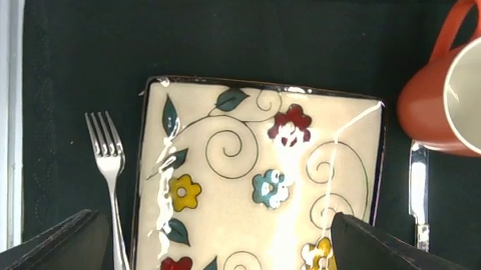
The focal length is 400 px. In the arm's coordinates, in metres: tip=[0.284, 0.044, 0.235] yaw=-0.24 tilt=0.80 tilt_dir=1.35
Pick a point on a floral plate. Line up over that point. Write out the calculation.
Floral plate: pixel (251, 164)
Going straight down, the gripper lands at: (224, 174)
Gap right in the image ≈ 0.024 m
Gap up in the image ≈ 0.009 m
Image right, in the arm's axes = (cos(yaw), sin(yaw)) = (cos(-0.24), sin(-0.24)) = (0.971, -0.238)
Image up, in the arm's axes = (-sin(yaw), cos(yaw)) = (0.238, 0.971)
Move = gap right × image right + gap up × image up = 0.024 × (0.971, -0.238) + 0.009 × (0.238, 0.971) = (0.025, 0.003) m
New position = tip + move = (0.284, 0.044) + (0.025, 0.003) = (0.309, 0.047) m
Length of the move = √(0.025² + 0.003²) = 0.025 m
Lined up to begin with (within 0.02 m)? 0.025 ≥ 0.02, so no
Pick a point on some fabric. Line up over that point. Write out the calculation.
Fabric: pixel (108, 28)
Going straight down, the gripper lands at: (224, 174)
Gap right in the image ≈ -0.102 m
Gap up in the image ≈ 0.128 m
Image right, in the arm's axes = (cos(yaw), sin(yaw)) = (cos(-0.24), sin(-0.24)) = (0.971, -0.238)
Image up, in the arm's axes = (-sin(yaw), cos(yaw)) = (0.238, 0.971)
Move = gap right × image right + gap up × image up = -0.102 × (0.971, -0.238) + 0.128 × (0.238, 0.971) = (-0.069, 0.149) m
New position = tip + move = (0.284, 0.044) + (-0.069, 0.149) = (0.215, 0.193) m
Length of the move = √((-0.069)² + 0.149²) = 0.164 m
Lined up to begin with (within 0.02 m)? 0.164 ≥ 0.02, so no
